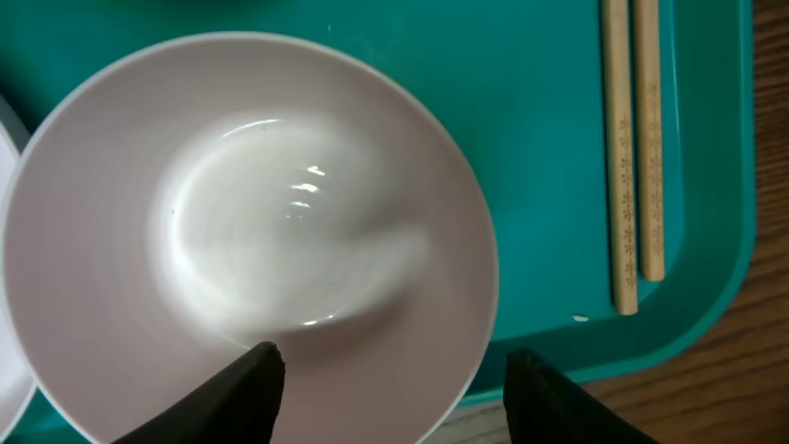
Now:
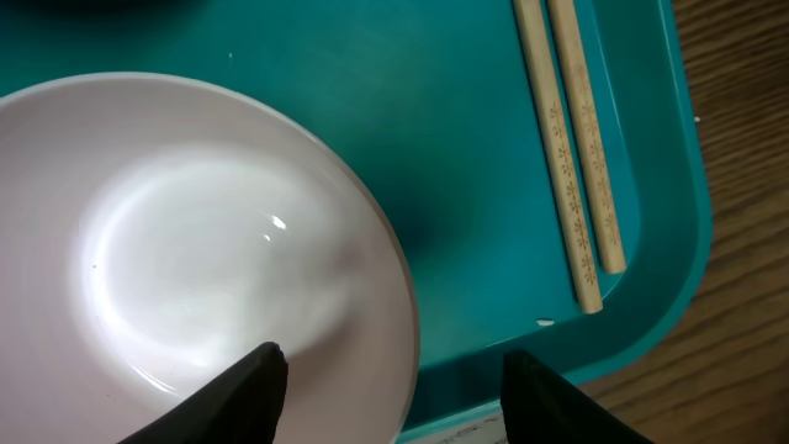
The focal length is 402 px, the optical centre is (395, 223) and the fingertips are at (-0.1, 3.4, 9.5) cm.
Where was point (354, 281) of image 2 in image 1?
[414, 249]
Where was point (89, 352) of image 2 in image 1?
[159, 293]
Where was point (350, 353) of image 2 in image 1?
[403, 321]
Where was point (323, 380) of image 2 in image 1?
[373, 344]
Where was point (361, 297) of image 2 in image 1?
[419, 268]
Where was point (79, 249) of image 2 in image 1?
[160, 196]
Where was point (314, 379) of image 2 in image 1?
[363, 345]
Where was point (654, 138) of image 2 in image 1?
[712, 161]
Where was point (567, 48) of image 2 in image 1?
[645, 66]
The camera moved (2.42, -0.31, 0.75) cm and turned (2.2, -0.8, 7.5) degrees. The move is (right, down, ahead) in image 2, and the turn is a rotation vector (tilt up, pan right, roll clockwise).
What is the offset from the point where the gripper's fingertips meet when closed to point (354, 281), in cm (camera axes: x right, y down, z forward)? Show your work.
Same point in image 1: (414, 249)
Lens distortion: small
Corrected for the turn = (414, 249) rotated by (-2.2, 0.8, -7.5) degrees = (424, 261)
Shift in x = 424 - 354 = 70 px
Pixels from centre = 424 - 395 = 29 px
Depth = (focal length × move right - pixels from centre × move ahead) / shift = (402 × 2.42 - 29 × 0.75) / 70 = (972.84 - 21.75) / 70 = 951.09 / 70 = 13.6 cm
Right of the camera = (x - centre x) × depth / focal length = (354 - 395) × 13.6 / 402 = -1.4 cm
Down from the camera = (y - centre y) × depth / focal length = (281 - 223) × 13.6 / 402 = 2.0 cm
From the fingertips = (right, down, depth) - fingertips = (-1.4, 2.0, 13.6) - (-0.1, 3.4, 9.5) = (-1.3, -1.4, 4.1) cm
Is that point where the fingertips would close? no
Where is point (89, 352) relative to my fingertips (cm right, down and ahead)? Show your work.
Same point in image 1: (159, 293)
Lens distortion: small
Corrected for the turn = (159, 293) rotated by (-2.2, 0.8, -7.5) degrees = (177, 338)
Shift in x = 177 - 89 = 88 px
Pixels from centre = 177 - 395 = -218 px
Depth = (focal length × move right - pixels from centre × move ahead) / shift = (402 × 2.42 - (-218) × 0.75) / 88 = (972.84 - (-163.5)) / 88 = 1136.34 / 88 = 12.9 cm
Right of the camera ≈ -10.0 cm
Down from the camera ≈ 4.2 cm
From the fingertips = (right, down, depth) - fingertips = (-10.0, 4.2, 12.9) - (-0.1, 3.4, 9.5) = (-9.9, 0.8, 3.4) cm
Is that point where the fingertips would close? no
